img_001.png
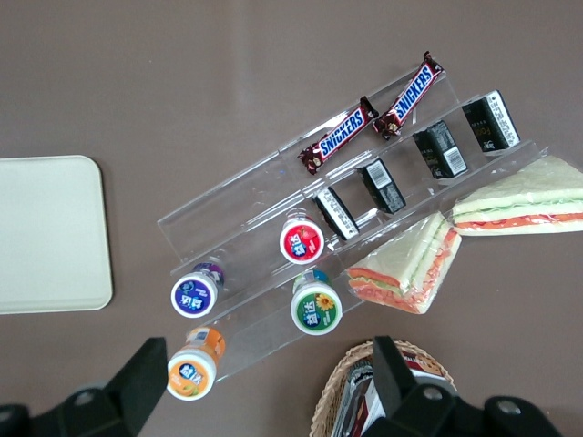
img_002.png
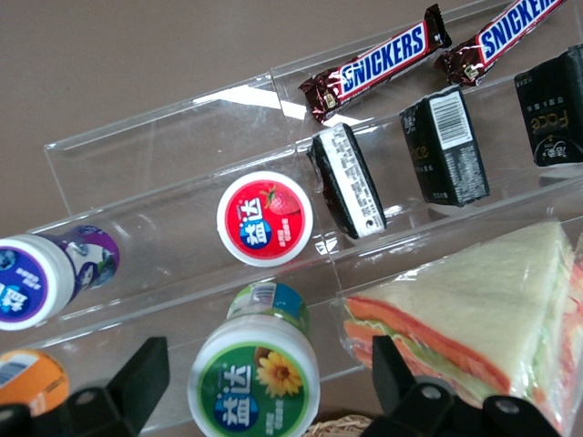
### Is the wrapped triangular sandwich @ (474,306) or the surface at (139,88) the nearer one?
wrapped triangular sandwich @ (474,306)

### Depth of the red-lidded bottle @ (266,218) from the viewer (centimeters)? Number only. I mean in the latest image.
19.9

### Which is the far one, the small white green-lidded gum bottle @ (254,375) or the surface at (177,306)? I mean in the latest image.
surface at (177,306)

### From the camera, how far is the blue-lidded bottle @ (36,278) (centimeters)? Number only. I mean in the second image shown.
20.0

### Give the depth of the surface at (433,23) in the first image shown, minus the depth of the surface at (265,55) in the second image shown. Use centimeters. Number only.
21.1

